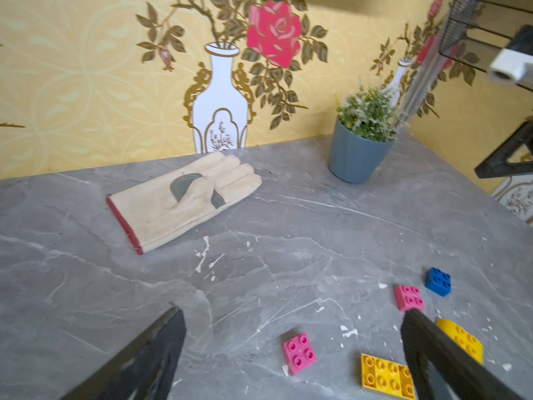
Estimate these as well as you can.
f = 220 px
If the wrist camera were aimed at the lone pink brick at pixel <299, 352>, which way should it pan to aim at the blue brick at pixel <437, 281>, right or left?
Right
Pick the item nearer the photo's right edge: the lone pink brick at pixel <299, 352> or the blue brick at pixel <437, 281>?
The blue brick
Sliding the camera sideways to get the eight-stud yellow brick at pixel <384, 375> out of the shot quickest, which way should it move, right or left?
Left
